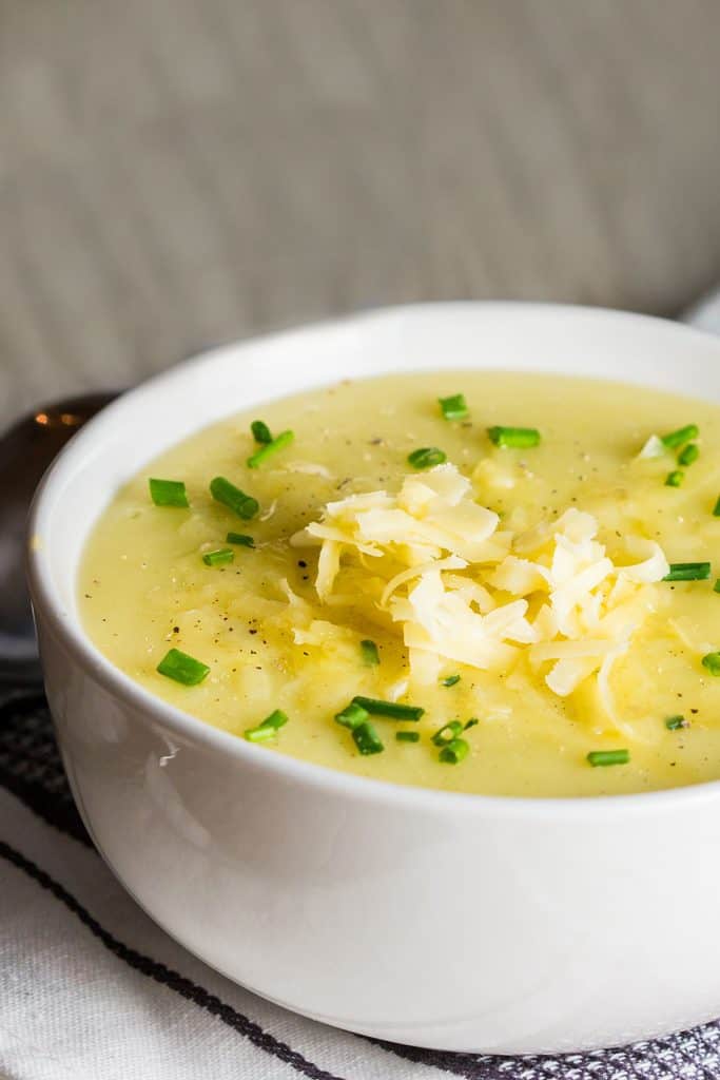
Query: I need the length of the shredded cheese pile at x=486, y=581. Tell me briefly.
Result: Probably 2.2 inches.
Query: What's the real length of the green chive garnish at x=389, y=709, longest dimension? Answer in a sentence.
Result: It comes to about 0.4 inches.
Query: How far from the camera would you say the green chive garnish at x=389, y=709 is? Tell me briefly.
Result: 12.1 inches.
